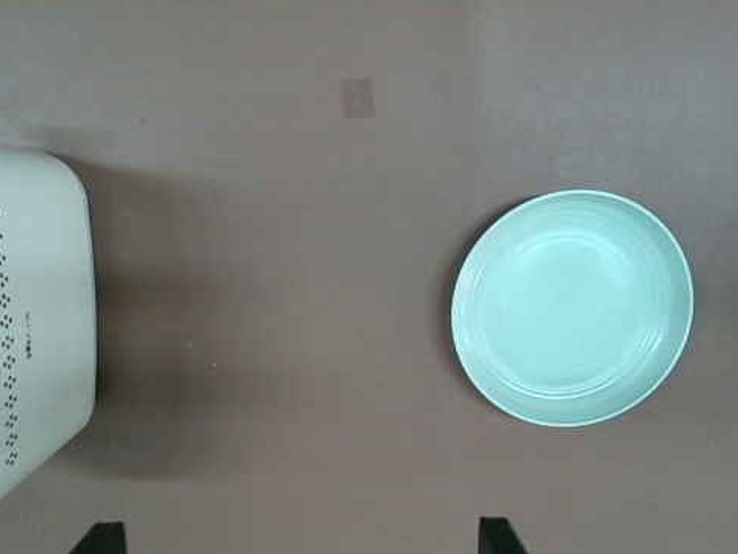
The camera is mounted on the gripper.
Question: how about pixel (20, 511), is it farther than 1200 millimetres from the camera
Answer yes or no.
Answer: No.

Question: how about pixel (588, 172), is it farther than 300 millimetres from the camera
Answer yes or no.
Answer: Yes.

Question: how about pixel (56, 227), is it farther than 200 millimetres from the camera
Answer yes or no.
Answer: Yes.

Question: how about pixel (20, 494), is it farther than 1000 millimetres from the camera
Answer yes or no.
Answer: No.

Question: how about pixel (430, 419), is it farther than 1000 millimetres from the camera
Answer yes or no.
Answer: No.

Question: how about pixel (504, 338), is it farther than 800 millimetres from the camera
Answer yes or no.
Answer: No.

